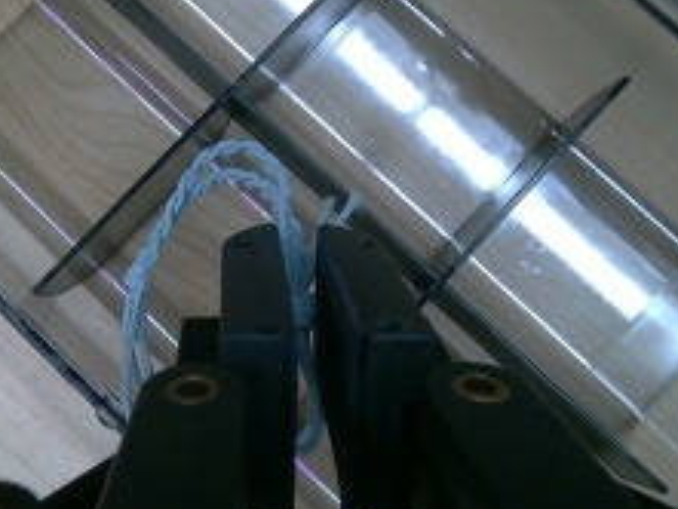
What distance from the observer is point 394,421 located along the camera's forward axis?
3.01 inches

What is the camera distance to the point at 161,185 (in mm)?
152

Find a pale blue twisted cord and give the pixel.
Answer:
(197,194)

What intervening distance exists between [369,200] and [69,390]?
8.6cm

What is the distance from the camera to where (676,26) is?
131mm

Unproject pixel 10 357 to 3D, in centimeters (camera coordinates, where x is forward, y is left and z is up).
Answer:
(15.3, 7.9, -2.5)

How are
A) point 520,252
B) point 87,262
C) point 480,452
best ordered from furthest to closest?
point 520,252 > point 87,262 > point 480,452

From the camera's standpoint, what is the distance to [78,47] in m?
0.159

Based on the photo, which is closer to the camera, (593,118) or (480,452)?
(480,452)

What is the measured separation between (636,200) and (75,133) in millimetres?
139

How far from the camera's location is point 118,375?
0.155 m

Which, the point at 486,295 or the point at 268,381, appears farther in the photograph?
the point at 486,295

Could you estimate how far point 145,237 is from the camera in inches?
6.20

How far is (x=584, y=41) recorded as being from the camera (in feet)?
0.573

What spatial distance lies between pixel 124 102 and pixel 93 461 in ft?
0.288

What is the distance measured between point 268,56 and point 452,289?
0.070 meters

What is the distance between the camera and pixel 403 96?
168 mm

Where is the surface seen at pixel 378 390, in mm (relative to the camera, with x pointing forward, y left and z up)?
(75, -4, -15)
